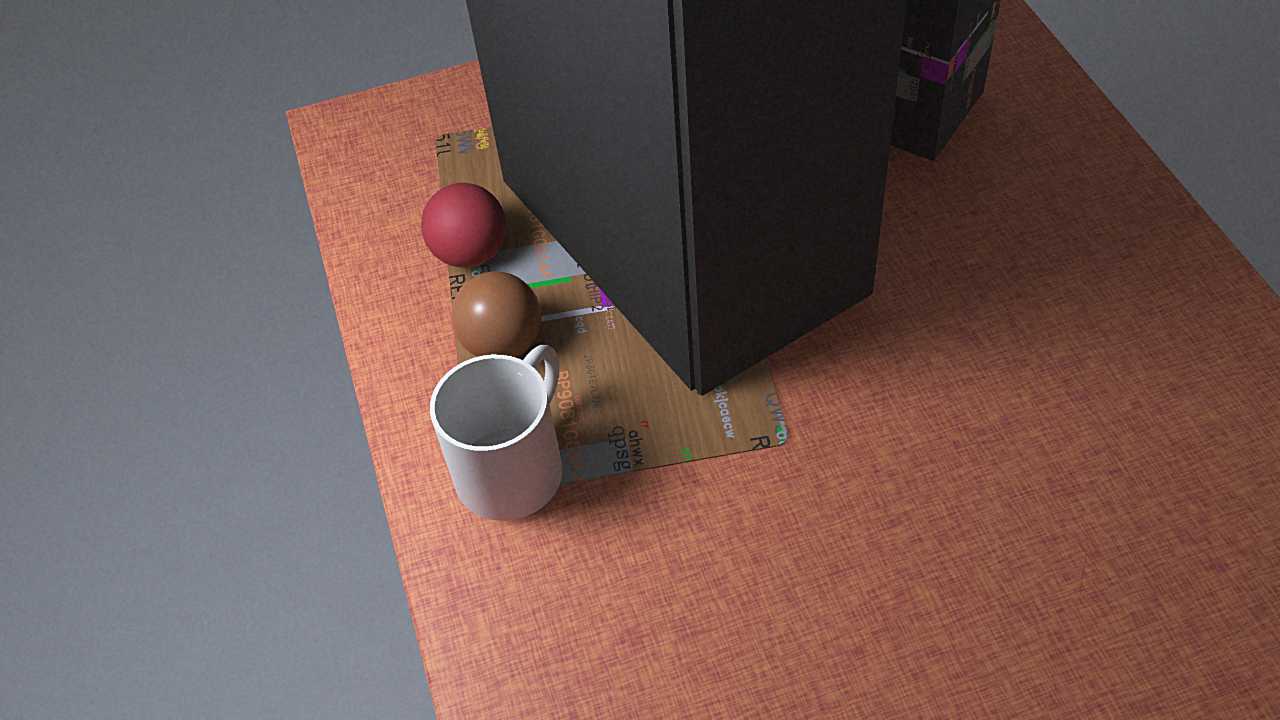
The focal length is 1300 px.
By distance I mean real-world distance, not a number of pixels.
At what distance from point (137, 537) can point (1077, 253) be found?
1260mm

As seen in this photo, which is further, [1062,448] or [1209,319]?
[1209,319]

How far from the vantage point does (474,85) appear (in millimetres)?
1178

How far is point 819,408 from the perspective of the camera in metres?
0.94

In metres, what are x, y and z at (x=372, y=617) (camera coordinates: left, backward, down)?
(0.332, -1.612, 0.320)

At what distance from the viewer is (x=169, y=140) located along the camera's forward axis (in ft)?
7.14

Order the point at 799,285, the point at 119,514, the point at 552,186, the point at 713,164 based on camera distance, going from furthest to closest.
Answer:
the point at 119,514
the point at 552,186
the point at 799,285
the point at 713,164

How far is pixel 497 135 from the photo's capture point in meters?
1.05

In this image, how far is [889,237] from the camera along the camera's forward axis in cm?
103.2

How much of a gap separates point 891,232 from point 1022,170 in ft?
0.43

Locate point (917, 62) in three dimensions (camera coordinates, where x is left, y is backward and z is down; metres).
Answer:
(-0.217, -1.014, -0.233)

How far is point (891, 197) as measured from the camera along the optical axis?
105.9cm

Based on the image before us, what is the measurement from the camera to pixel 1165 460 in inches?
35.07

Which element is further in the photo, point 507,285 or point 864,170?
point 507,285

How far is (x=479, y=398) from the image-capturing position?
2.957ft

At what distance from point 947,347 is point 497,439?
1.111ft

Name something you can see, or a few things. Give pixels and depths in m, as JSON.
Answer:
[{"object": "ball", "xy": [496, 315], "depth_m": 0.931}]

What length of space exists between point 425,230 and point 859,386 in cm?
35.3
